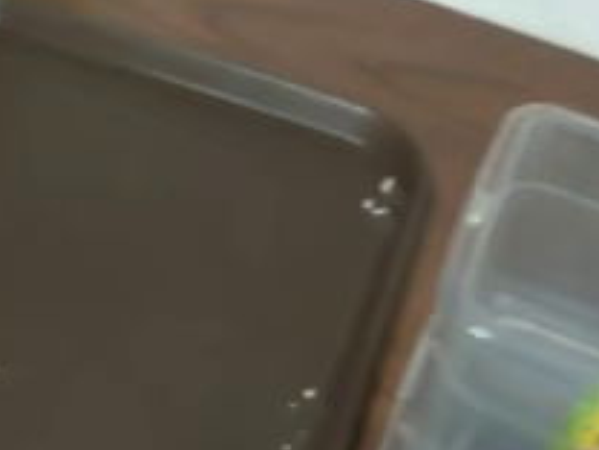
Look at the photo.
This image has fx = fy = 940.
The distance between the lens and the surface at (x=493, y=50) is 588 millimeters.
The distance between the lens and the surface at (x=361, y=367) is 379 millimeters.
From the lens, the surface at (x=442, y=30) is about 595 millimeters away.
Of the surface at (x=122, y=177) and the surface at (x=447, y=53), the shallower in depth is the surface at (x=122, y=177).
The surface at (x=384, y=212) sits 452 millimeters from the camera.
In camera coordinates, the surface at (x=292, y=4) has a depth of 587 millimeters.
